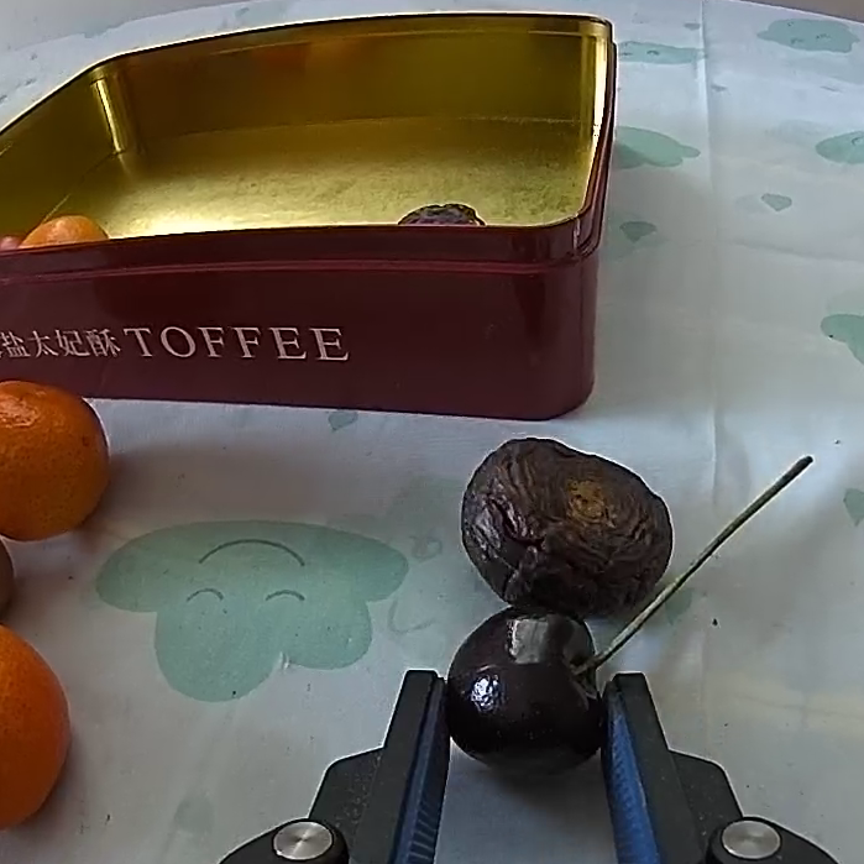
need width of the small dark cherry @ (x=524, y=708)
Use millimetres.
22 mm
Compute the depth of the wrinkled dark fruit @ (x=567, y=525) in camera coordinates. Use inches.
5.0 in
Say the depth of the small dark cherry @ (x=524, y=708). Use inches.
4.3 in
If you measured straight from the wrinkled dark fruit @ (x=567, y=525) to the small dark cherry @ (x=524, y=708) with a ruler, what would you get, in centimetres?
3.3 cm
